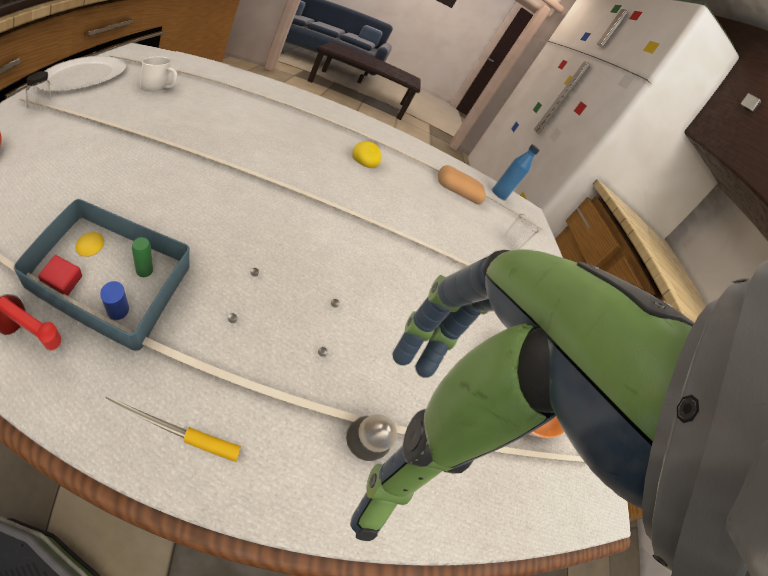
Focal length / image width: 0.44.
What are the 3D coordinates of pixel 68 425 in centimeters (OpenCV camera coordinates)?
(-33.0, 14.4, 22.4)

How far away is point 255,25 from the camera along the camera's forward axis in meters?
2.684

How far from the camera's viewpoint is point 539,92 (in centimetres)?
234.9

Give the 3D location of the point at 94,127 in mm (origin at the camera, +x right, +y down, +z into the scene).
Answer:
(-612, -339, 473)

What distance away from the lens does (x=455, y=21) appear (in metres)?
4.028

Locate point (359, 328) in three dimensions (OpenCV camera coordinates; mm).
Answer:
(-35, 58, 480)

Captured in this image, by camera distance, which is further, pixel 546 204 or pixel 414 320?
pixel 546 204

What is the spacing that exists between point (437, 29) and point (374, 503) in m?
5.825

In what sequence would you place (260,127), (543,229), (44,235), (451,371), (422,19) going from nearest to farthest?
1. (451,371)
2. (44,235)
3. (260,127)
4. (543,229)
5. (422,19)

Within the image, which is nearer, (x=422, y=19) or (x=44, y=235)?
(x=44, y=235)

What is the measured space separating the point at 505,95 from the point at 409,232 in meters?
3.332

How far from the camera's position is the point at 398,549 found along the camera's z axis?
0.304 metres

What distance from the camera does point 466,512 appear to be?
36.3cm

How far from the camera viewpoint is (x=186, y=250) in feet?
1.291

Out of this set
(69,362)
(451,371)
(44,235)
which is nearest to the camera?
(451,371)

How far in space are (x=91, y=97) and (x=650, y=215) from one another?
2.807m

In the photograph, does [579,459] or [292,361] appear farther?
[579,459]

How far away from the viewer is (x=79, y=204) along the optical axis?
345 mm

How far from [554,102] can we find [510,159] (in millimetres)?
628

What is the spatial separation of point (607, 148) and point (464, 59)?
4.121 m

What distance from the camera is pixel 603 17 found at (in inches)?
63.53

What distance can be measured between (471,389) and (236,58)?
4228mm

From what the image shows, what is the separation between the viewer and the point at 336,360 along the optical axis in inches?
16.98
